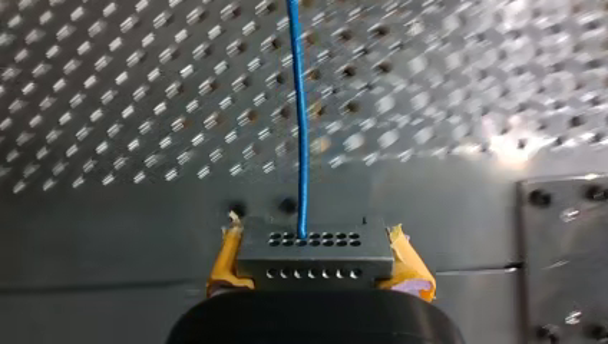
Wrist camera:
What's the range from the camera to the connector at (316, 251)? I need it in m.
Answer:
0.114 metres
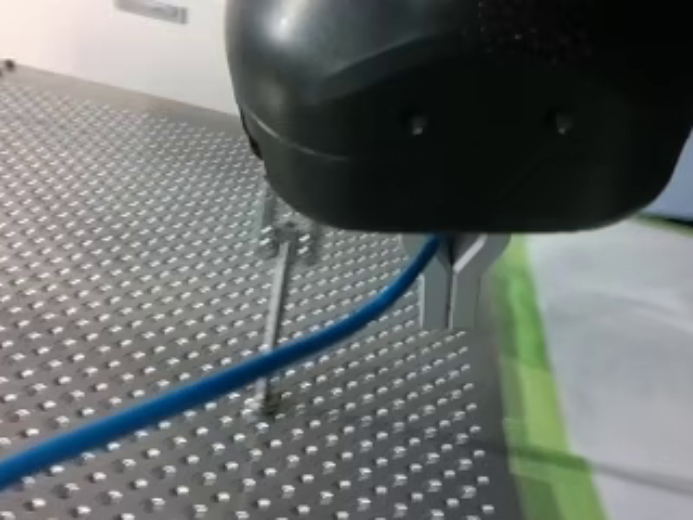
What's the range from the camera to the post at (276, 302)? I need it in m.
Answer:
0.351 metres
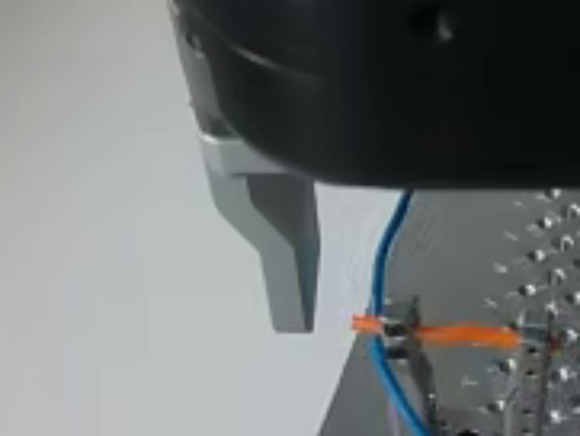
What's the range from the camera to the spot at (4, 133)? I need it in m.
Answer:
1.650 metres
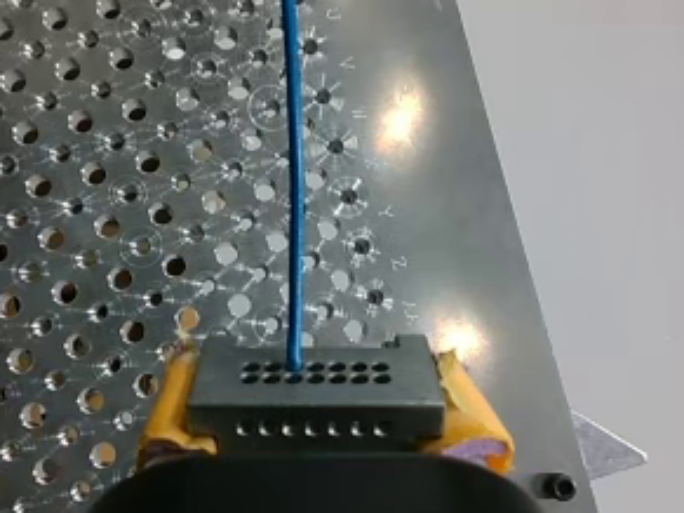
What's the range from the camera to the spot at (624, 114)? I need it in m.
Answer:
0.306 metres
